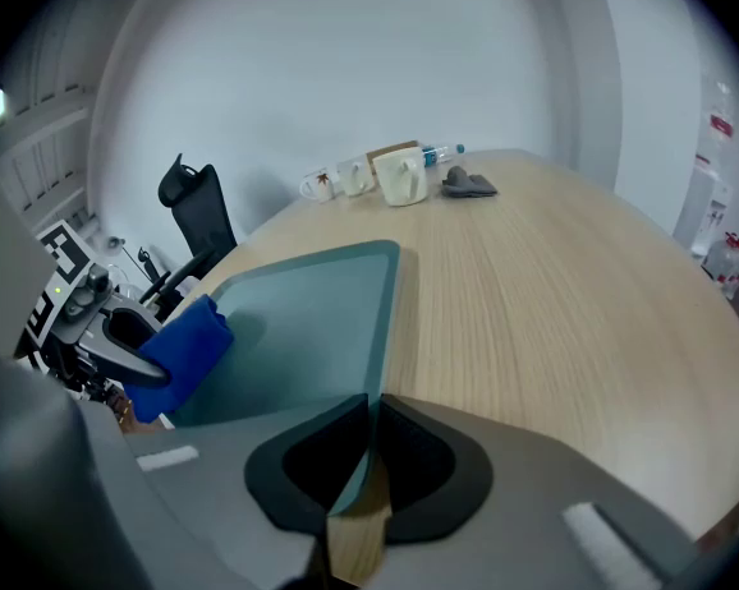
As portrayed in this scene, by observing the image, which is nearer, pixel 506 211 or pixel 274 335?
pixel 274 335

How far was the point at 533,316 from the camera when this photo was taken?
0.102m

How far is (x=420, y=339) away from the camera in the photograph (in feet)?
0.404

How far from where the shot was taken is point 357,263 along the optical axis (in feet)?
0.724

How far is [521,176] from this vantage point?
0.288 m

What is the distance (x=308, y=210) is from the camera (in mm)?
540

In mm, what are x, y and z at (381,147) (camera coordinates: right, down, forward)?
(43, -593, 668)

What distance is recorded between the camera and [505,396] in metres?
0.078

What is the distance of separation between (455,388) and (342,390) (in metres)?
0.073

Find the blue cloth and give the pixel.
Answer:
(182,344)

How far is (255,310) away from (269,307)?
0.022 meters

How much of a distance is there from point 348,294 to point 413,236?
0.112 m

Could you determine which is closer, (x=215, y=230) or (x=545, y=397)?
(x=545, y=397)

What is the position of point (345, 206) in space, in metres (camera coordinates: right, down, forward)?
(-0.056, -0.207, 0.428)

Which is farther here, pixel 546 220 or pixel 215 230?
pixel 215 230

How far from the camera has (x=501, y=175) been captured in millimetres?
316

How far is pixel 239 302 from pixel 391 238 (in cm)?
22.5

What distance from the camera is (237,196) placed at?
93.0cm
